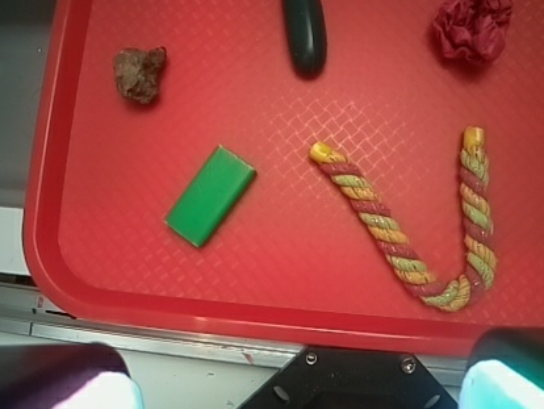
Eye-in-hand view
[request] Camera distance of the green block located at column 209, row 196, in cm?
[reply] I'd say 27.8 cm.
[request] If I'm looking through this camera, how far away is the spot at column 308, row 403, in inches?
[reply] About 10.2 in.
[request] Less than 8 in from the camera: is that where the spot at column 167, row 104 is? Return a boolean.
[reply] false
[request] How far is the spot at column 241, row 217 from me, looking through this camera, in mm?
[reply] It's roughly 290 mm from the lens.
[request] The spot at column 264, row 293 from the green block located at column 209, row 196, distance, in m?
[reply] It comes to 0.073 m.
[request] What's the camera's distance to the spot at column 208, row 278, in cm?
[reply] Roughly 28.8 cm.
